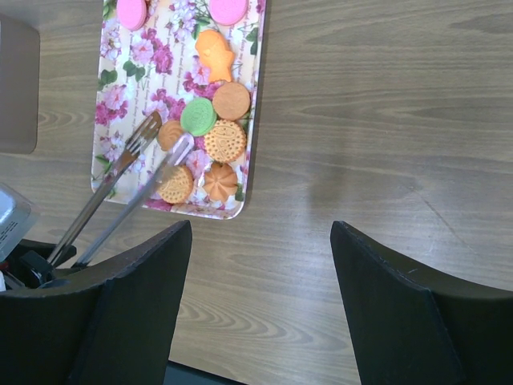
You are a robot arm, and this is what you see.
Taking x to grow rightward, would the offset dx = x_object - x_centre for the round orange biscuit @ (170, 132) be negative or positive? negative
If the camera rolled a half turn around its lens axis, which side of the image would the flower-printed rectangular tray @ (150, 71) be on, left or right? right
Which edge of the photo, right or left, is the flower-printed rectangular tray @ (150, 71) farther from? right
